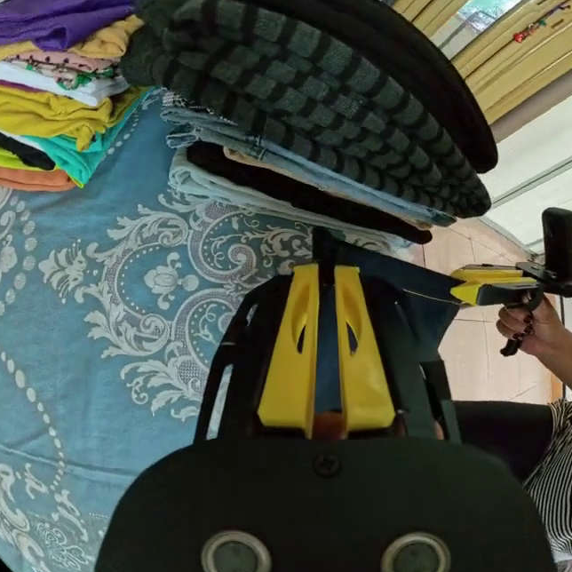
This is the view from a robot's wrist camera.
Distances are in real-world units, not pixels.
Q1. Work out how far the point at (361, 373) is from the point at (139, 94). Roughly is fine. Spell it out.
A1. thirty-five centimetres

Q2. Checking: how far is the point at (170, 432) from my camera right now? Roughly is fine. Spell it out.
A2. twenty-one centimetres

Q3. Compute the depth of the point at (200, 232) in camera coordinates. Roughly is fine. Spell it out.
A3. twenty-eight centimetres

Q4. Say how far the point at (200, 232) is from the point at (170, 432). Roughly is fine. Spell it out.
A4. twenty-one centimetres

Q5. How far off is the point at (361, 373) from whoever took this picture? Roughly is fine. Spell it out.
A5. seven centimetres

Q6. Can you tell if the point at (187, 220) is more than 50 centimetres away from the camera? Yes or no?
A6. no

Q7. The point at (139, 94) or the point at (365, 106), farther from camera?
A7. the point at (139, 94)

